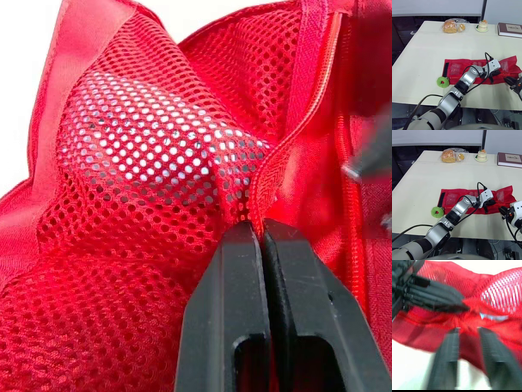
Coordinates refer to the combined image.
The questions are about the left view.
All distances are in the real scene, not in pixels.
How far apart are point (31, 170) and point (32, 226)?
0.03 meters

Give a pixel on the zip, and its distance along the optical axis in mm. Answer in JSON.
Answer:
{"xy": [331, 49], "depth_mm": 116}

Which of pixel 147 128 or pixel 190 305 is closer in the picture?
pixel 190 305

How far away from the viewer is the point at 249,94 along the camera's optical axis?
131mm

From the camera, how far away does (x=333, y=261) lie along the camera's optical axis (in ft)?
0.35

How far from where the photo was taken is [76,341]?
0.09 metres

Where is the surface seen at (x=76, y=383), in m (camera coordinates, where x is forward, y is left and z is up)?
(0.088, 0.030, -0.048)

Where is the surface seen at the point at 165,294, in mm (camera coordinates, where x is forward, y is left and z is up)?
(102, 9, -29)

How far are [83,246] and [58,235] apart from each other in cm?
1.1

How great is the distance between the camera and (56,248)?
0.12m

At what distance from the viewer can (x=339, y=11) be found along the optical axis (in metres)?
0.12

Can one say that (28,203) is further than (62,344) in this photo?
Yes

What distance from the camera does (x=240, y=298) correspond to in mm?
60

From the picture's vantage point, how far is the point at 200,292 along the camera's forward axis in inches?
2.56

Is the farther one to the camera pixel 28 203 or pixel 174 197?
pixel 28 203

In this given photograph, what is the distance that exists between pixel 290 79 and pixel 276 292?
0.279 ft

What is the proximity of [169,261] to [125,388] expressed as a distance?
0.04 m

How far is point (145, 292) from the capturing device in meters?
0.10
